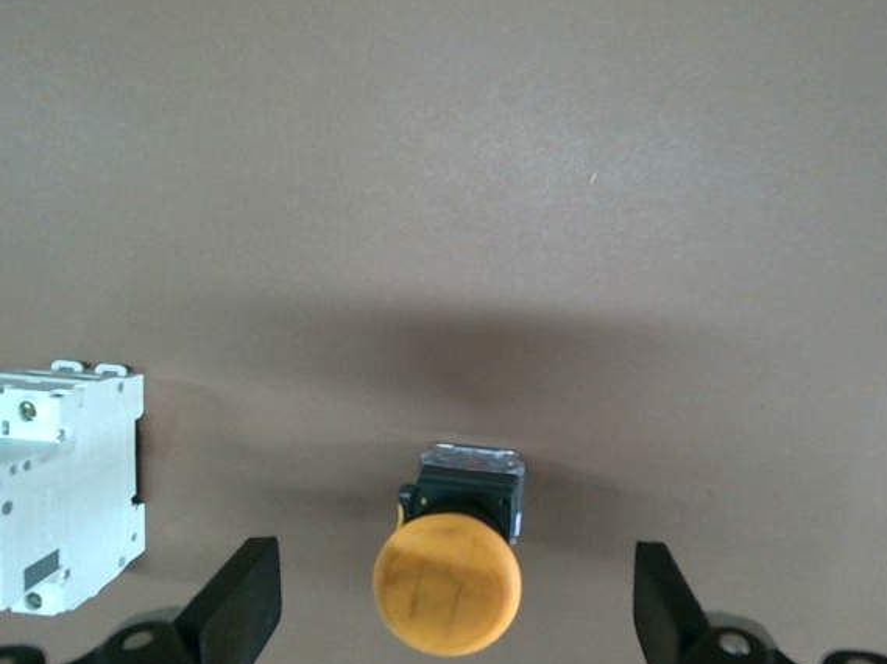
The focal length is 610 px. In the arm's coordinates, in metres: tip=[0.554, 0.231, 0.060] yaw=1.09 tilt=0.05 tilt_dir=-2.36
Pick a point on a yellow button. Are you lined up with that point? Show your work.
Yellow button: pixel (448, 582)
Going straight down, the gripper lands at: (463, 557)
Offset right in the picture ≈ -0.003 m
Offset up in the picture ≈ -0.001 m
Picture right, in the arm's axes = (cos(yaw), sin(yaw)) = (cos(1.09), sin(1.09)) = (0.462, 0.887)
Picture up, in the arm's axes = (-sin(yaw), cos(yaw)) = (-0.887, 0.462)
Move = offset right × picture right + offset up × picture up = -0.003 × (0.462, 0.887) + (-0.001) × (-0.887, 0.462) = (0.000, -0.003) m
Goal = tip + move = (0.554, 0.231) + (0.000, -0.003) = (0.554, 0.228) m
Length of the move = √(0.000² + (-0.003)²) = 0.003 m
Lined up (within 0.02 m)? 0.003 < 0.02, so yes
